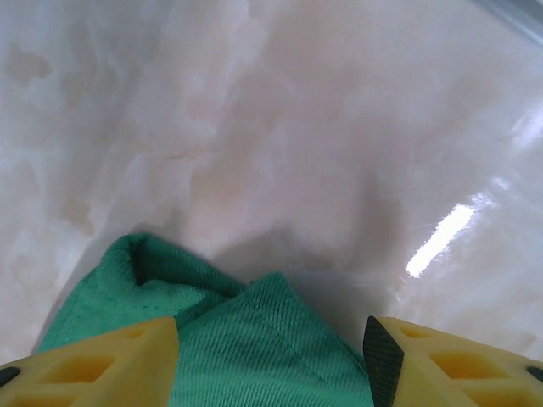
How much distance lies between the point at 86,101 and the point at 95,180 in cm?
2.5

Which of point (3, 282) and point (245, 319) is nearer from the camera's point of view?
point (245, 319)

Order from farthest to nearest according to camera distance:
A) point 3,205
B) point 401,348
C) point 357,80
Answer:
1. point 3,205
2. point 357,80
3. point 401,348

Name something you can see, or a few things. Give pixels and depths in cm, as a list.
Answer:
- cloth [246,348]: 10.2 cm

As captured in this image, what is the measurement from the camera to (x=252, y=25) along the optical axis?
0.091 m

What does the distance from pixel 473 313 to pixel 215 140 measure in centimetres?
10.1

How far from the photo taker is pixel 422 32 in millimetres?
88

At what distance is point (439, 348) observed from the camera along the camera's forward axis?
7.1 cm

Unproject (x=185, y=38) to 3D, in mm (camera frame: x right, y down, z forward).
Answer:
(-24, -48, 94)

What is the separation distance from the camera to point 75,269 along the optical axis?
11.9 centimetres

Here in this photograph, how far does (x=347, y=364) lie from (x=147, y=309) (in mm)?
67

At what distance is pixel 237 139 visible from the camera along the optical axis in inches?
3.95

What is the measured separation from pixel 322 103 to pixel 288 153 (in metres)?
0.018

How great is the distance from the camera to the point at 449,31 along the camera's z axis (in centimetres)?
8.7

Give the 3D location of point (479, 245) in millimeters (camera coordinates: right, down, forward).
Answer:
(65, 12, 103)

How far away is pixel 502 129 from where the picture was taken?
0.303 feet

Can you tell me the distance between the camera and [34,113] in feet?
0.341

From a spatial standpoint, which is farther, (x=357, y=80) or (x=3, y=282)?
(x=3, y=282)
